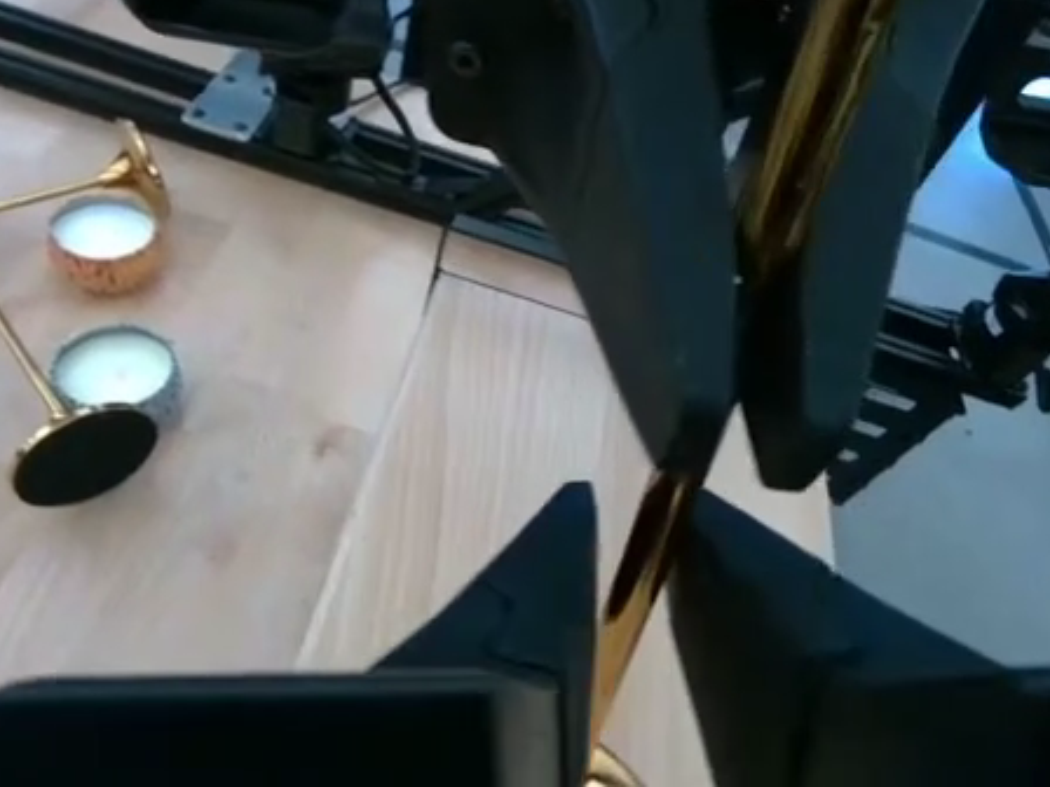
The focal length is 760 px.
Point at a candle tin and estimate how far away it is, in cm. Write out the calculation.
Location: (160, 404)
Endpoints: (56, 353), (181, 385)
Apparent size = √((181 − 56)² + (385 − 353)²) = 129 px
Physical size ≈ 6.6 cm
Depth = focal length × physical size ÷ apparent size = 760 × 6.6 ÷ 129 = 38.9 cm
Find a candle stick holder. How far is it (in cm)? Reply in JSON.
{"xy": [87, 448], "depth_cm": 36.4}
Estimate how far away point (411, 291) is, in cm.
54.9
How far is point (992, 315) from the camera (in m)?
0.640
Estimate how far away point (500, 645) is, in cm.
6.2
